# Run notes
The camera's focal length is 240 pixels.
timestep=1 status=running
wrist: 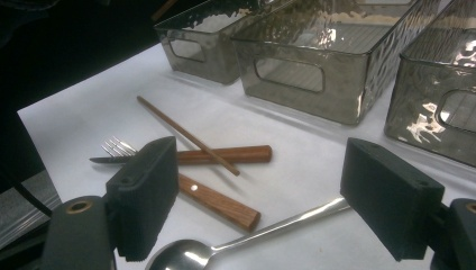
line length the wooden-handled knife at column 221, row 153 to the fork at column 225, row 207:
0.061 meters
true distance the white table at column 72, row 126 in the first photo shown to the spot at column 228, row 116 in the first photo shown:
0.242 meters
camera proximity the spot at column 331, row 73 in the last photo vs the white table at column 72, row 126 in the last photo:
the spot at column 331, row 73 in the last photo
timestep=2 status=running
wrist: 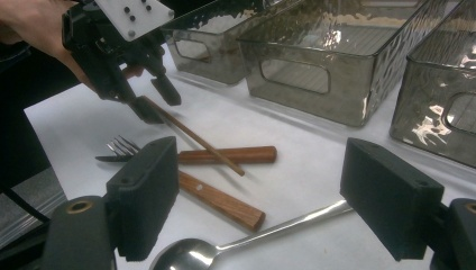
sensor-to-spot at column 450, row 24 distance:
0.224 meters
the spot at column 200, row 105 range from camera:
0.334 meters
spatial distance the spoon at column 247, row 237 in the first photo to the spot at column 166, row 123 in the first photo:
0.190 meters
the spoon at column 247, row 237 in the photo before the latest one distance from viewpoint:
0.179 meters
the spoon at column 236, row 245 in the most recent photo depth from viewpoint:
0.177 meters
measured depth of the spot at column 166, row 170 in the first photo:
0.084 meters
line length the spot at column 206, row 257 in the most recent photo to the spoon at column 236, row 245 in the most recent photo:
0.023 meters
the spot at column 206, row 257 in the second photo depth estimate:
0.177 meters
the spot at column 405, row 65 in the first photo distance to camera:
0.172 meters
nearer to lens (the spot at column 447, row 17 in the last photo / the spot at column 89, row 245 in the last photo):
the spot at column 89, row 245 in the last photo
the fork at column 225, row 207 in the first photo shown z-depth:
0.191 meters
